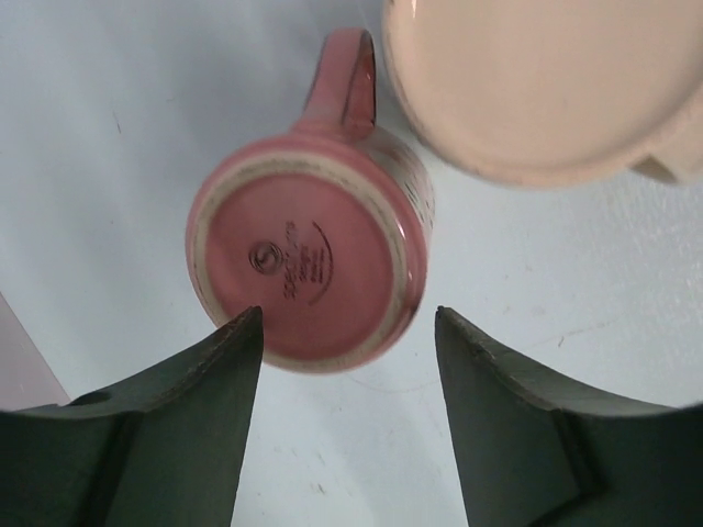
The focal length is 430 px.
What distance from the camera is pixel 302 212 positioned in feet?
0.438

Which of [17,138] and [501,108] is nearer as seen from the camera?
[501,108]

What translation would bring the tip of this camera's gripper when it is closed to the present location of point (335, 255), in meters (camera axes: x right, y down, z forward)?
(-0.004, -0.021, -0.014)

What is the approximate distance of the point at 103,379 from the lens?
1.079 feet

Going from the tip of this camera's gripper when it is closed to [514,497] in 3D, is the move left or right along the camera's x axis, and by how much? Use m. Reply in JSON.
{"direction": "right", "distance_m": 0.031}

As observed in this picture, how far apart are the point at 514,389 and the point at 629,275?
0.642 feet

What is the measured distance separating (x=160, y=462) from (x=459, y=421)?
7.7cm

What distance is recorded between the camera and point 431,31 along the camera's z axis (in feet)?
0.303

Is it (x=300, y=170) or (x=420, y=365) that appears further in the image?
(x=420, y=365)

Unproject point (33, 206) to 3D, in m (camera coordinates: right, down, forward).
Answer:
(-0.220, -0.041, 0.291)

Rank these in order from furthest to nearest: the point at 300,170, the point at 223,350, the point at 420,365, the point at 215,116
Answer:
the point at 420,365 → the point at 215,116 → the point at 300,170 → the point at 223,350

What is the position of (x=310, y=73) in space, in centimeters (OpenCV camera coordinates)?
(-2.4, -10.4, 23.0)

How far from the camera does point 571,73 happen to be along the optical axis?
9.0 centimetres

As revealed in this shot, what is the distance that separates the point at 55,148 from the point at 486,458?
30.8 centimetres

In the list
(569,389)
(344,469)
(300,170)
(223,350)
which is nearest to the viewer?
(569,389)

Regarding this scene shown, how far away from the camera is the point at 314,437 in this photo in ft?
1.011

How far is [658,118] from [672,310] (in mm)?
189

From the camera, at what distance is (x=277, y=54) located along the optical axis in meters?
0.230

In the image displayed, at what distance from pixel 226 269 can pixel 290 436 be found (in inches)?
8.13

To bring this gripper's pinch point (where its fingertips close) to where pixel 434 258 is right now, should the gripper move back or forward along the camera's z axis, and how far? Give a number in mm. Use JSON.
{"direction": "forward", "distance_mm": 100}

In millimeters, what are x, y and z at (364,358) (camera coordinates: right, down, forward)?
(3, 31, 146)

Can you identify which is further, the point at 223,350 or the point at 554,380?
the point at 223,350

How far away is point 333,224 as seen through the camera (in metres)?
0.133

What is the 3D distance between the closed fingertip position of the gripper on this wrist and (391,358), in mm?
136

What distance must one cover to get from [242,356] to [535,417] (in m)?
0.080

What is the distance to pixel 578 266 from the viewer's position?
0.236 metres

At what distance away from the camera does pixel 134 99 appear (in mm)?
253
